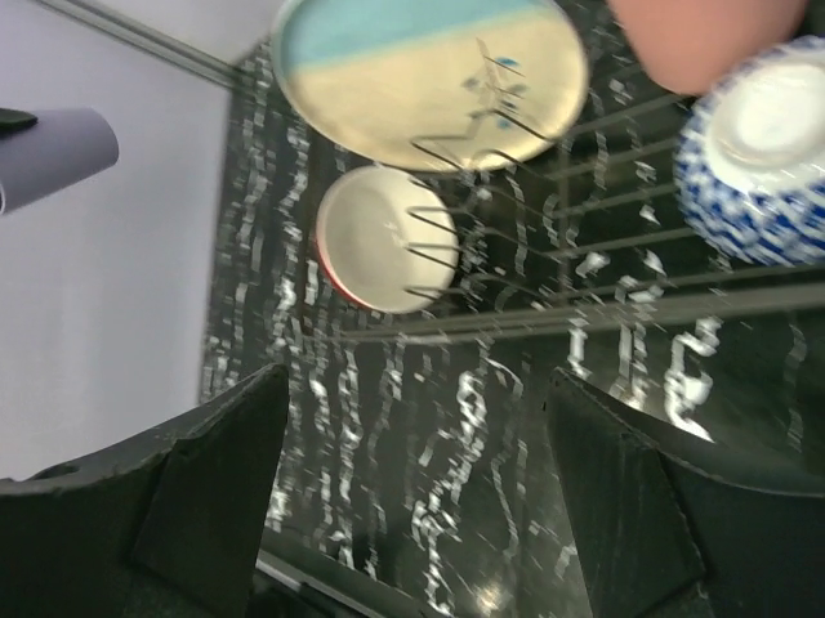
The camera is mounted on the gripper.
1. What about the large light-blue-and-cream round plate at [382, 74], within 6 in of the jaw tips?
No
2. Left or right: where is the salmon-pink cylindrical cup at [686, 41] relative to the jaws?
right
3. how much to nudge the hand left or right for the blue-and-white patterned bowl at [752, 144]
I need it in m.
right: 0.16
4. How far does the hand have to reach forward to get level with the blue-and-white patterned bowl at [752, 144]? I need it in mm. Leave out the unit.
132
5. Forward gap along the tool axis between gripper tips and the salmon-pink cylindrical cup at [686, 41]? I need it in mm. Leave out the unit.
200
